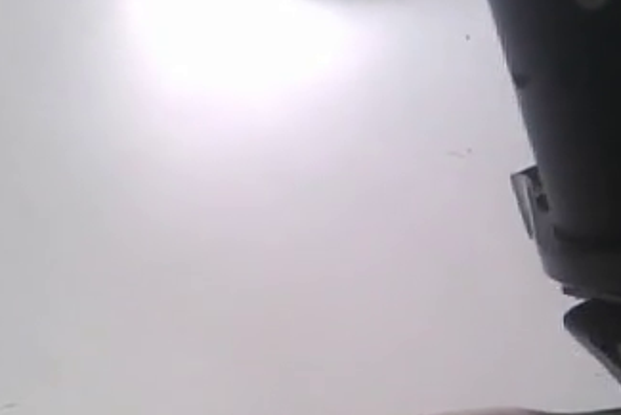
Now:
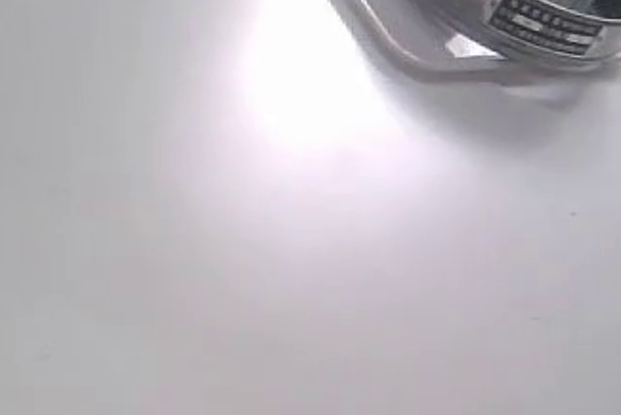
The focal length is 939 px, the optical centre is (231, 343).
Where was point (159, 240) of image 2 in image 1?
[49, 194]
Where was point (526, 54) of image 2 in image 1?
out of view
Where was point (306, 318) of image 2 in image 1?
[219, 226]
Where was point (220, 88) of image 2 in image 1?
[72, 22]
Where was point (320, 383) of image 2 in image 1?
[249, 286]
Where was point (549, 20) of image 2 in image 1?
out of view
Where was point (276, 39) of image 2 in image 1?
out of view
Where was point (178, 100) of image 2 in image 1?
[31, 47]
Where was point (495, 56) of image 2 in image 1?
out of view
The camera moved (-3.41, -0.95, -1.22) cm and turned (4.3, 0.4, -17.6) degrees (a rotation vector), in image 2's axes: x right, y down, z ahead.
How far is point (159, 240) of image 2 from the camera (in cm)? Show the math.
Match in image 1: (49, 194)
Lens distortion: small
Corrected for the turn = (49, 194) rotated by (-4.3, -0.4, 17.6) degrees = (87, 216)
Shift in x = 87 - 159 = -72 px
Pixels from centre = 87 - 231 = -144 px
Depth = (focal length * move right - pixels from centre * move ahead) / shift = (939 * (-3.41) - (-144) * (-1.22)) / (-72) = (-3201.99 - 175.68) / (-72) = -3377.67 / (-72) = 46.9 cm
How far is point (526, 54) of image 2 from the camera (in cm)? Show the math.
Match in image 1: out of view, so can't triangulate
Estimated depth ~ 67.2 cm
